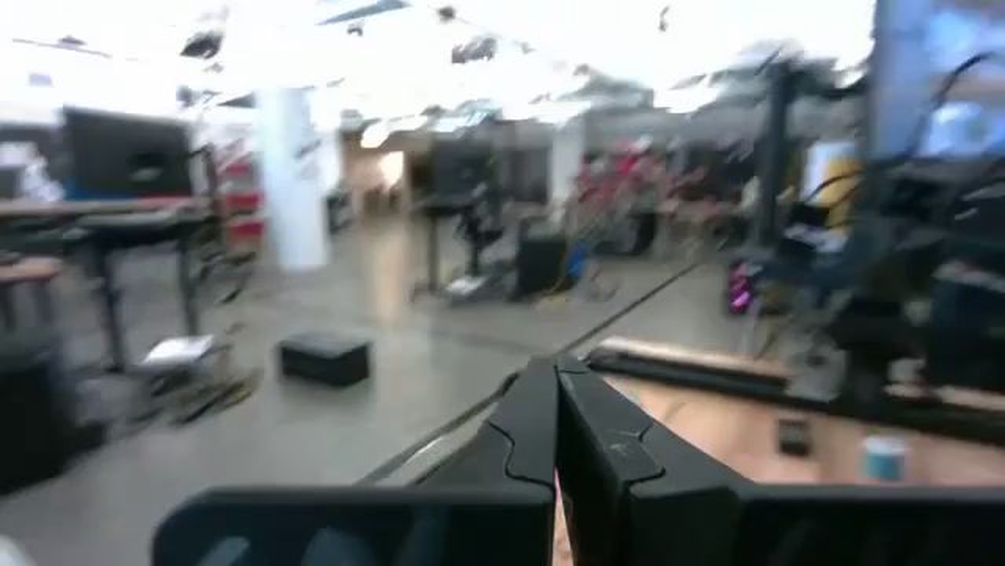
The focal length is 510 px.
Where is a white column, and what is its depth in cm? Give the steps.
Position in the image: (570, 134)
Opposite edges: (562, 210), (570, 121)
Size in pixels = √((570 - 562)² + (210 - 121)²) = 89 px
Physical size ≈ 88.9 cm
Distance = focal length · physical size / size in pixels = 510 · 88.9 / 89 = 509.4 cm
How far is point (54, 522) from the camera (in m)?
1.768
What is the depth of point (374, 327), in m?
3.876
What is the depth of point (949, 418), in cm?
58.6
